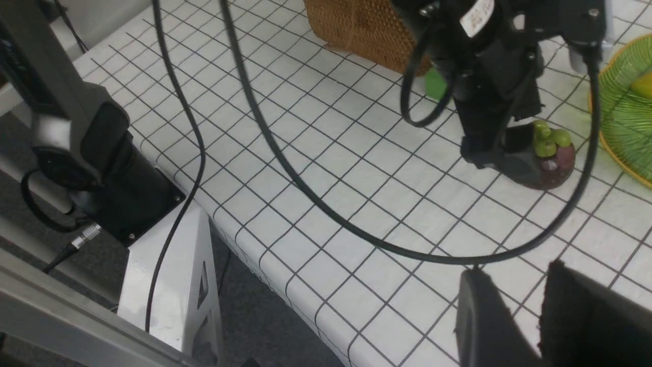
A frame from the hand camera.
Which sits closer to the camera, the spot at (328, 286) or the spot at (41, 191), in this frame? the spot at (328, 286)
The spot at (226, 299) or the spot at (185, 207): which one is farther away from the camera? the spot at (226, 299)
How far away does the spot at (340, 271) sit from the point where this was shot? No need to be exact. Spell it out. forty-nine centimetres
